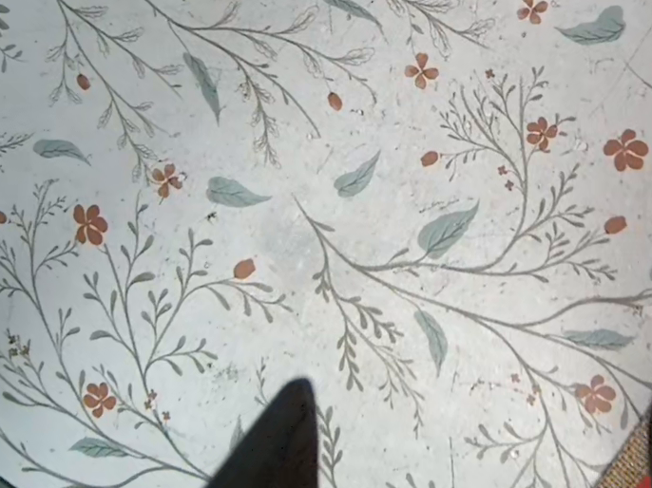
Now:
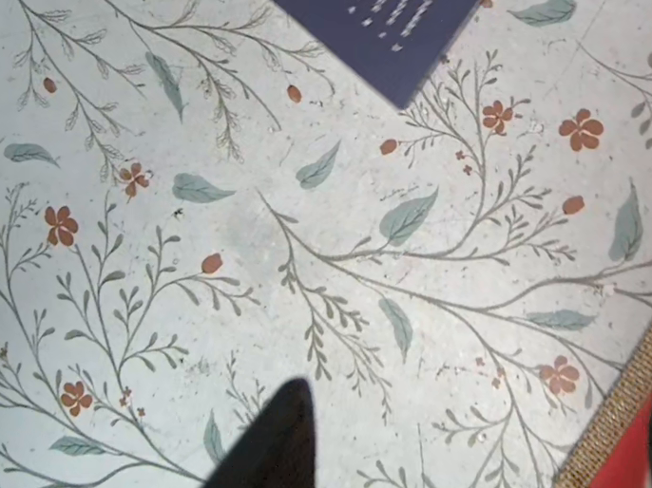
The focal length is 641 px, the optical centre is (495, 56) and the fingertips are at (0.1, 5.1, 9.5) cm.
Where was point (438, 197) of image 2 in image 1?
[478, 211]
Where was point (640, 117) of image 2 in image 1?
out of view
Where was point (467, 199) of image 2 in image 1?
[507, 215]
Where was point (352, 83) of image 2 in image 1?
[394, 92]
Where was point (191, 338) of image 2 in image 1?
[220, 343]
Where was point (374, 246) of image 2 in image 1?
[412, 258]
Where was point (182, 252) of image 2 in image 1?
[213, 255]
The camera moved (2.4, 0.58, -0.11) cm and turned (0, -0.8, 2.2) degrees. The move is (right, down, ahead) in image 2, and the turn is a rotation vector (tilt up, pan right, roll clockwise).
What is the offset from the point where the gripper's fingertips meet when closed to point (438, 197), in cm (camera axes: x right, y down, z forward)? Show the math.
Match in image 1: (478, 211)
Lens distortion: small
Corrected for the turn = (478, 211) rotated by (0, 0.8, -2.2) degrees = (493, 211)
Parallax in x = 493 − 438 = 55 px
Pixels from centre = 493 − 495 = -2 px
Depth = (focal length × move right − pixels from centre × move ahead) ÷ parallax = (641 × 2.4 − (-2) × (-0.11)) ÷ 55 = (1538.4 − 0.22) ÷ 55 = 1538.18 ÷ 55 = 28.0 cm
Right of the camera ≈ -2.5 cm
Down from the camera ≈ 5.7 cm
Offset = (right, down, depth) − fingertips = (-2.5, 5.7, 28.0) − (0.1, 5.1, 9.5) = (-2.6, 0.6, 18.5) cm
Between the fingers? no
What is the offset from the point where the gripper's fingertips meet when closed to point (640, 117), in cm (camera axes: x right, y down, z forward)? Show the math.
Match in image 1: out of view, so can't triangulate
Estimated depth ≈ 26.4 cm
Right of the camera ≈ 5.9 cm
Down from the camera ≈ 2.3 cm
Offset = (right, down, depth) − fingertips = (5.9, 2.3, 26.4) − (0.1, 5.1, 9.5) = (5.8, -2.8, 16.9) cm
Between the fingers? no
